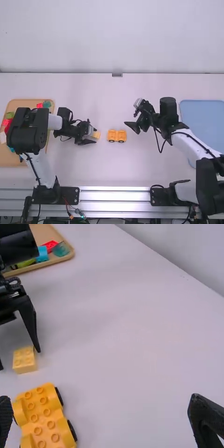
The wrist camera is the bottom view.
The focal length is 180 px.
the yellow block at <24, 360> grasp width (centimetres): 3.3
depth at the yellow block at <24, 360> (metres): 0.274
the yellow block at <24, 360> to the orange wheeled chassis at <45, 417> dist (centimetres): 9.4
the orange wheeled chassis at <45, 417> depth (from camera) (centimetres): 22.5
